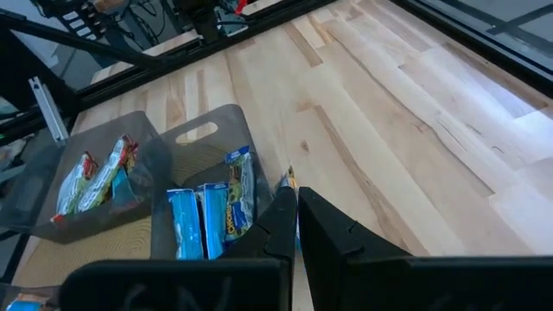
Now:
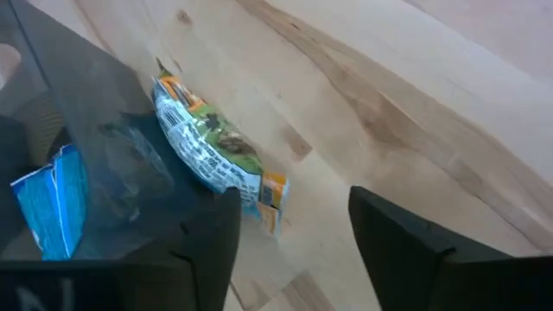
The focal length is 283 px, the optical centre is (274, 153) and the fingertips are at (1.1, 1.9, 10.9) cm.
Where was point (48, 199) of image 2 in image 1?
[191, 209]
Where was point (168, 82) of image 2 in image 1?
[292, 181]
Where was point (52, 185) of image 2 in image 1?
[194, 202]
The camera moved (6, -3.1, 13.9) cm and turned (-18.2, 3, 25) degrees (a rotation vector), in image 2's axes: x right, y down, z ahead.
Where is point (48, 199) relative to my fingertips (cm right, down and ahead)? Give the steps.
In image 1: (191, 209)
Lens distortion: small
Corrected for the turn = (191, 209) rotated by (18.2, -3, -25) degrees = (190, 154)
Disparity in x = 190 − 48 = 142 px
Pixels from centre = 190 − 274 = -84 px
Depth = (focal length × move right − pixels from centre × move ahead) / disparity = (283 × 6 − (-84) × 13.9) / 142 = (1698 − (-1167.6)) / 142 = 2865.6 / 142 = 20.2 cm
Right of the camera ≈ -16.4 cm
Down from the camera ≈ 3.3 cm
From the fingertips = (right, down, depth) − fingertips = (-16.4, 3.3, 20.2) − (1.1, 1.9, 10.9) = (-17.5, 1.4, 9.3) cm
Would the fingertips close on that exact spot? no
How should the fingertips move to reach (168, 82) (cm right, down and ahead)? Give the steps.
In image 1: (292, 181)
Lens distortion: small
Corrected for the turn = (292, 181) rotated by (18.2, -3, -25) degrees = (268, 86)
Disparity in x = 268 − 168 = 100 px
Pixels from centre = 268 − 274 = -6 px
Depth = (focal length × move right − pixels from centre × move ahead) / disparity = (283 × 6 − (-6) × 13.9) / 100 = (1698 − (-83.4)) / 100 = 1781.4 / 100 = 17.8 cm
Right of the camera = (x − centre x) × depth / focal length = (168 − 274) × 17.8 / 283 = -6.7 cm
Down from the camera = (y − centre y) × depth / focal length = (82 − 153) × 17.8 / 283 = -4.5 cm
From the fingertips = (right, down, depth) − fingertips = (-6.7, -4.5, 17.8) − (1.1, 1.9, 10.9) = (-7.8, -6.4, 6.9) cm
Would the fingertips close on that exact spot? no
